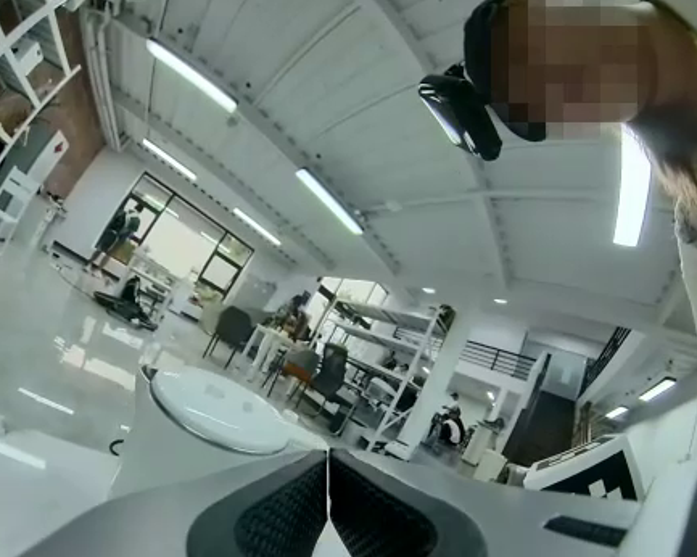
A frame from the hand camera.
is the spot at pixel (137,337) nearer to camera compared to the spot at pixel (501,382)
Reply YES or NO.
YES
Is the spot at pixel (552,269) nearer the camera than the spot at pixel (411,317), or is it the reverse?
spot at pixel (552,269)
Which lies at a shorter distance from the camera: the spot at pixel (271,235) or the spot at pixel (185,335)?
spot at pixel (185,335)
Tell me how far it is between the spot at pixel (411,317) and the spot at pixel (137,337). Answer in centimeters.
358
